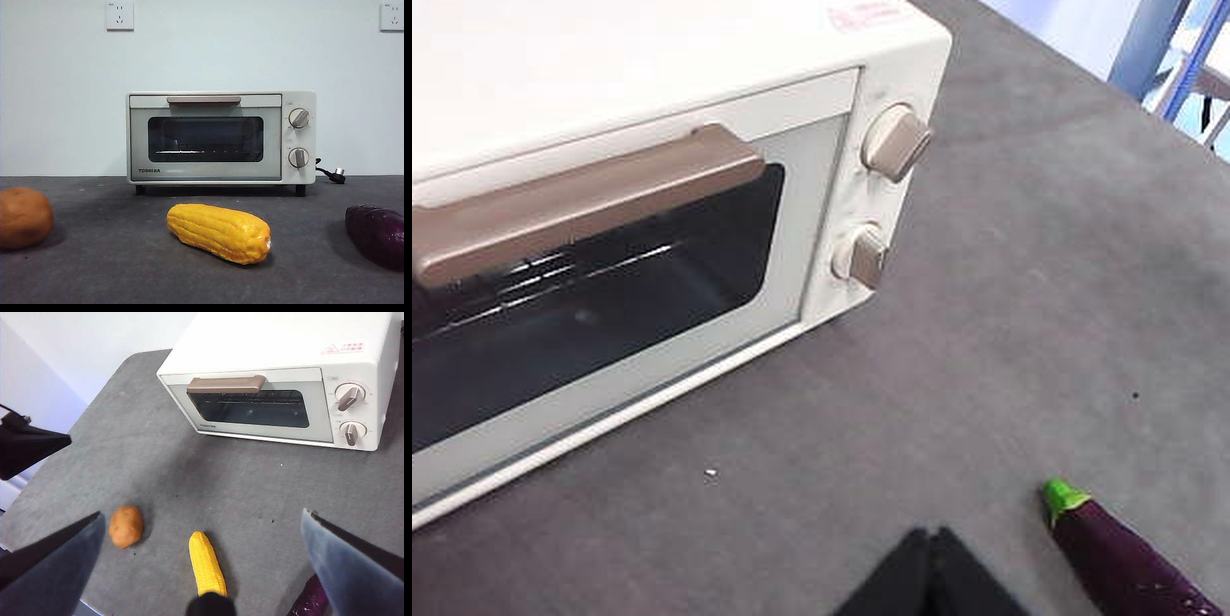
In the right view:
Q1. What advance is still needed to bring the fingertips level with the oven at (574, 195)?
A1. 8.1 inches

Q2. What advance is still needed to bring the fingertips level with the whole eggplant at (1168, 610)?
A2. 11.1 inches

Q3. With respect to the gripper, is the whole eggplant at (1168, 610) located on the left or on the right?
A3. right

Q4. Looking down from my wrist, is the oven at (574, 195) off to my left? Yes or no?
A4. yes

